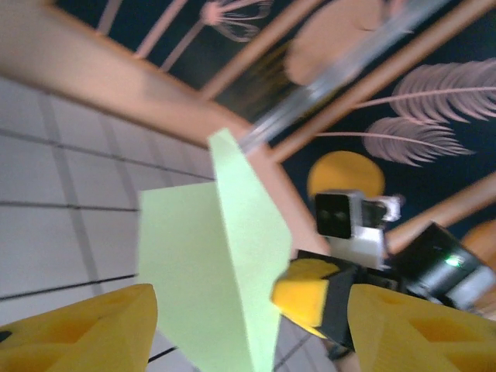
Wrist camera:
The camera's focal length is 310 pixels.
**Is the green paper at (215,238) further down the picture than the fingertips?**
no

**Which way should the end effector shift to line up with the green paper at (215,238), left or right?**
left

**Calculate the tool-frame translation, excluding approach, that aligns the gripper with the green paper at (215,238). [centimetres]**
left: 2.5 cm and down: 6.2 cm

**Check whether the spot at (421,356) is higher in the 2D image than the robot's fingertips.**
no

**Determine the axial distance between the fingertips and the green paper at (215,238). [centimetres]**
roughly 11.8 cm

